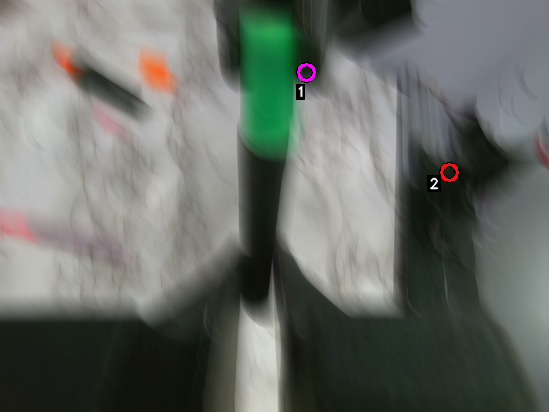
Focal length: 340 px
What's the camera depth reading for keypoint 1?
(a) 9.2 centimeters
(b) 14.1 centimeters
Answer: (a)
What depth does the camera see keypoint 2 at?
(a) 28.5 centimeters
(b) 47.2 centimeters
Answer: (b)
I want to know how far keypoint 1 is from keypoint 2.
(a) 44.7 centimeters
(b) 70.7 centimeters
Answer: (a)
